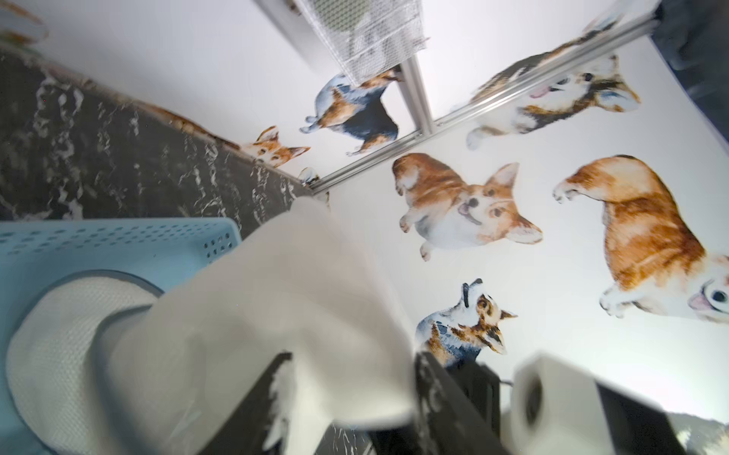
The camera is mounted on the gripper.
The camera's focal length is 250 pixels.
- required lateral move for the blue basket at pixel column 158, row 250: left
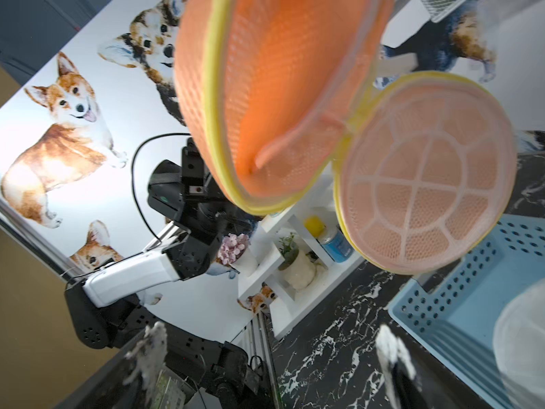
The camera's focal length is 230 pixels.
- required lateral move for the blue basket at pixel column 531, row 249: right
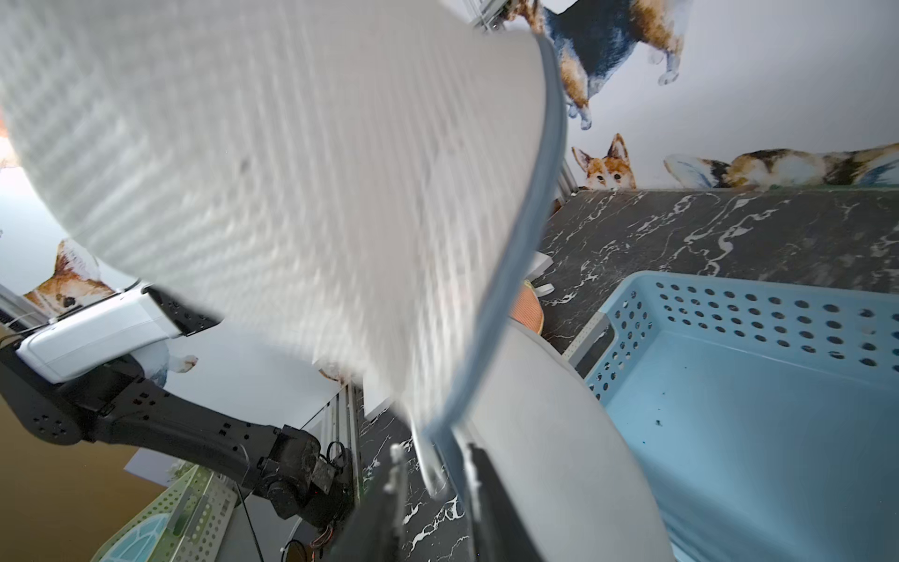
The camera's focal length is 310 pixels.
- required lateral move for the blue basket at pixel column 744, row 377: right
